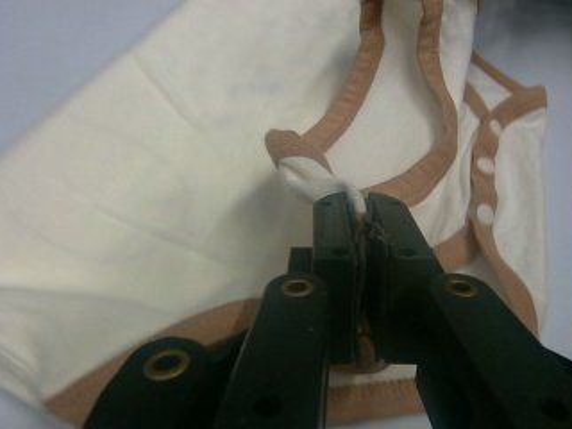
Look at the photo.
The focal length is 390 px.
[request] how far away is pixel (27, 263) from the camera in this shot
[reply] approximately 138 millimetres
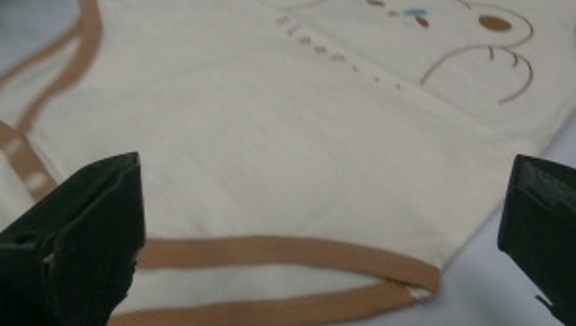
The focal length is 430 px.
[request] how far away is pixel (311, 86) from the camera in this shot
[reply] approximately 241 millimetres
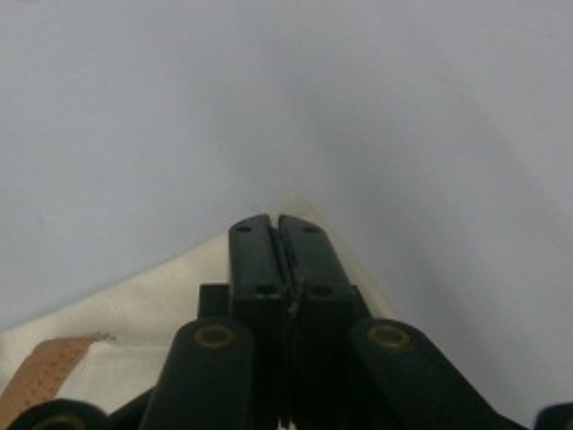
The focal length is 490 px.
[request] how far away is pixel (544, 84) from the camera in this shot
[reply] approximately 160 millimetres
